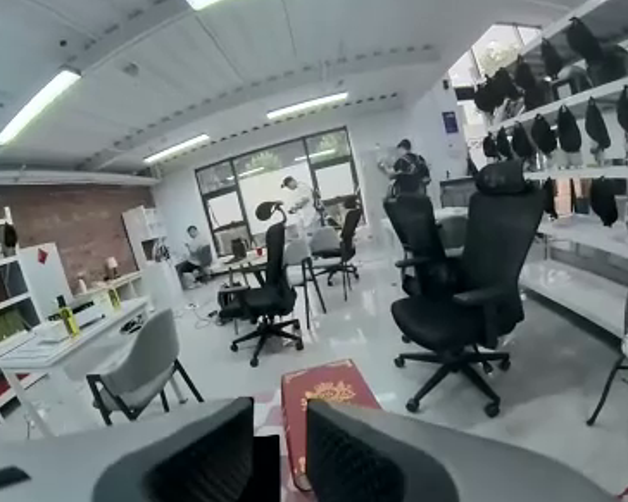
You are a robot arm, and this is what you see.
What's the z-distance of the spot at pixel (263, 114) from the camera?
4.17 m
I'm trying to figure out if the spot at pixel (333, 106) or the spot at pixel (71, 195) is closer to the camera. Which?
the spot at pixel (71, 195)
Depth check: which is nearer the camera, the spot at pixel (109, 325) or the spot at pixel (294, 470)?
the spot at pixel (294, 470)
Estimate how far from the lens the spot at pixel (492, 414) is.
0.98 m
Quick sanity check: the spot at pixel (219, 245) more than 9 m out from the camera? Reply YES or NO.
NO
Distance between the spot at pixel (71, 195) and the spot at pixel (492, 414) please
5.51 m
